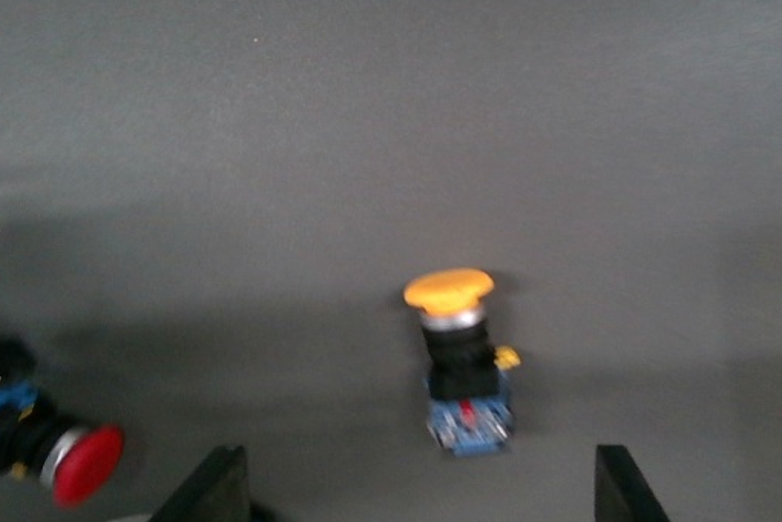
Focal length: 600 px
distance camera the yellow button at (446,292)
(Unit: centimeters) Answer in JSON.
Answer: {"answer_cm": 26.0}
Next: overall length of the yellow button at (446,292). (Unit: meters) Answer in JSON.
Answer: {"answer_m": 0.038}
